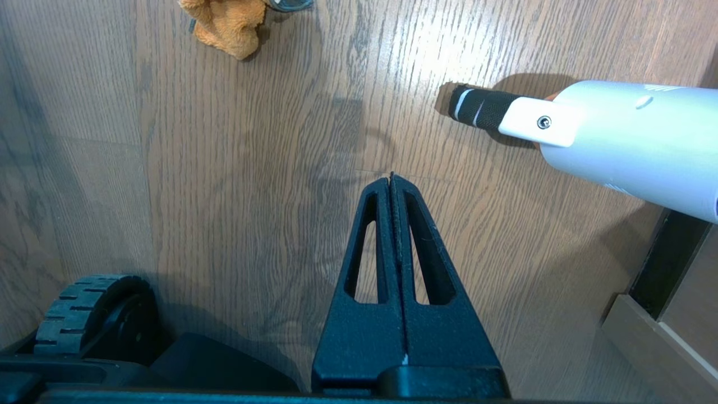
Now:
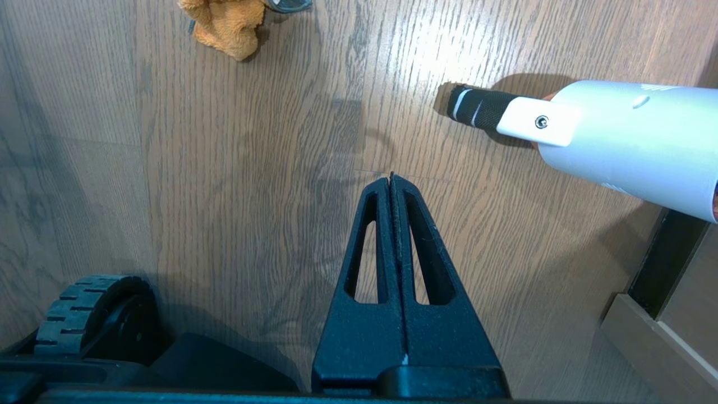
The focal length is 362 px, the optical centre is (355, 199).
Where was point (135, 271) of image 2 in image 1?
[135, 270]
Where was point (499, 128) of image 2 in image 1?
[501, 128]
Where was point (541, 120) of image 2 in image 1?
[543, 120]
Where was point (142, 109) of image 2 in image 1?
[142, 108]
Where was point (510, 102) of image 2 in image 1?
[512, 102]
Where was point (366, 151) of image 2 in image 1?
[366, 150]
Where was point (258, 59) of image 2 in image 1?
[259, 58]
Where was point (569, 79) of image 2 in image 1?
[571, 80]
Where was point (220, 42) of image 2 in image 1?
[220, 41]
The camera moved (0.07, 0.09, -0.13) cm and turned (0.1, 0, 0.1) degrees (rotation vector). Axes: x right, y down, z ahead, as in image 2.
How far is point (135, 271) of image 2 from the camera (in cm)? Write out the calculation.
In image 1: (135, 270)
Lens distortion: small
Corrected for the turn = (135, 270) rotated by (-0.1, 0, -0.1) degrees = (135, 271)
Disparity in x = 135 − 135 = 0 px, too small to triangulate
Depth by eye ≈ 48.7 cm
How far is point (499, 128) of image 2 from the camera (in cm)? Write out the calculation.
In image 1: (501, 128)
Lens distortion: small
Corrected for the turn = (501, 128) rotated by (-0.1, 0, -0.1) degrees = (501, 128)
Disparity in x = 501 − 499 = 2 px, too small to triangulate
Depth by eye ≈ 29.4 cm
